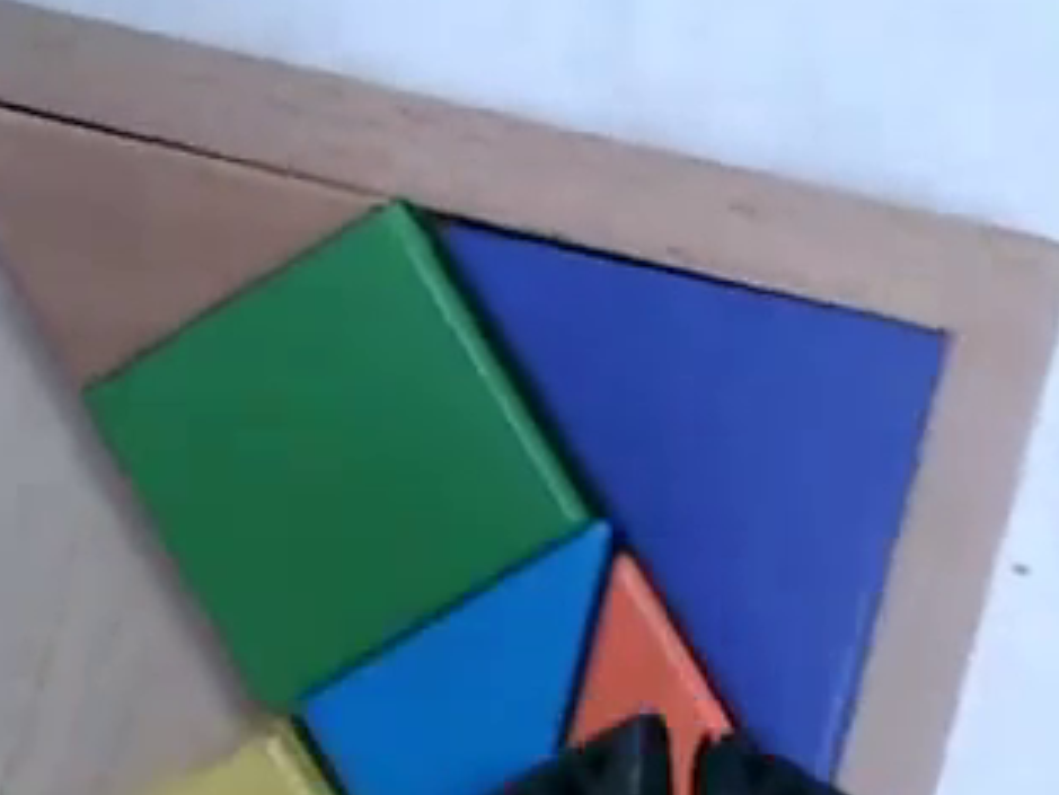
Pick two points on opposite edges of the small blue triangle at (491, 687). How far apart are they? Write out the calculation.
Actual span ~ 2.8 cm
Endpoints: (340, 783), (595, 622)
Span in the image = sqrt((595 - 340)**2 + (783 - 622)**2) = 302 px
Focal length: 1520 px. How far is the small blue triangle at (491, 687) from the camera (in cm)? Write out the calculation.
Distance from the camera = focal length * actual span / span in the image = 1520 * 2.8 / 302 = 14.1 cm
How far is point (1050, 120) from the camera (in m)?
0.145
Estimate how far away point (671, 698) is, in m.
0.142
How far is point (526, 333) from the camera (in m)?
0.140
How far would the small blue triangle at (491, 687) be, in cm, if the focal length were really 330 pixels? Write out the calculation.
Distance from the camera = focal length * actual span / span in the image = 330 * 2.8 / 302 = 3.1 cm
